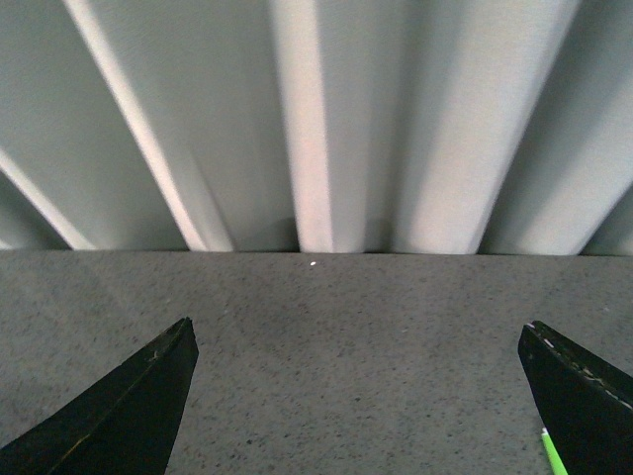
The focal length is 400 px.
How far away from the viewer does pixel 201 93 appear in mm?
299

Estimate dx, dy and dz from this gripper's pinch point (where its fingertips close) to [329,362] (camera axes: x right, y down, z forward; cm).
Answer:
(0.3, 8.2, 24.0)

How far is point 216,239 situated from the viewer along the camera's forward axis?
400 mm

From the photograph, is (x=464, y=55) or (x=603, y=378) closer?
(x=603, y=378)

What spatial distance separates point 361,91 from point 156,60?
141 millimetres

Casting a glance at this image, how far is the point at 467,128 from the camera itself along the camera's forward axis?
0.286 meters

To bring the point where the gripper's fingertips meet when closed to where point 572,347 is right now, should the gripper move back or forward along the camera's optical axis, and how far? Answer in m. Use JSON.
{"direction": "back", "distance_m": 0.017}

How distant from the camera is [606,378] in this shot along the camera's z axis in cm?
7.4

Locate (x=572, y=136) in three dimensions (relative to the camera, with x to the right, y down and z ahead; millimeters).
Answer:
(206, -86, 314)

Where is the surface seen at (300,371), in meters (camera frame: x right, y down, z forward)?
(-0.014, 0.111, 0.337)

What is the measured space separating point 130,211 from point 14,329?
160 mm

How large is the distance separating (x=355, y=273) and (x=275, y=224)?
102 millimetres

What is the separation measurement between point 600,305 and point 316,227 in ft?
0.887

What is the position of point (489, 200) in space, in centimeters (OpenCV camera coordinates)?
(14.7, -3.6, 33.6)

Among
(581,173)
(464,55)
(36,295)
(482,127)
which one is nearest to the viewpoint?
(464,55)

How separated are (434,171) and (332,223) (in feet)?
0.331

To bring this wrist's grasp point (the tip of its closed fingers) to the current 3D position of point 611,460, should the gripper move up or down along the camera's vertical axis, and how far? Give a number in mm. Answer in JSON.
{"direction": "down", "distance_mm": 17}

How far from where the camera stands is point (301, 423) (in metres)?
0.310

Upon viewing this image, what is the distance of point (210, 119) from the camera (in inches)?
12.53

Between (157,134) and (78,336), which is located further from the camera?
(78,336)

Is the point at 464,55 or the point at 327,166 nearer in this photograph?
the point at 464,55

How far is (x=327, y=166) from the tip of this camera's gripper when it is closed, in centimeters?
22.3

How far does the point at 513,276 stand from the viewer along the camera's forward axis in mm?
383

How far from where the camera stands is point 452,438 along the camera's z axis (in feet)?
0.963

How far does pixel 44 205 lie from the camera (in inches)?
14.33

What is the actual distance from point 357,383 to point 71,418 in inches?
11.23

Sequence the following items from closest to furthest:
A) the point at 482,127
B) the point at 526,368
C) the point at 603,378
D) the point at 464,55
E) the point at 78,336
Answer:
the point at 603,378, the point at 526,368, the point at 464,55, the point at 482,127, the point at 78,336
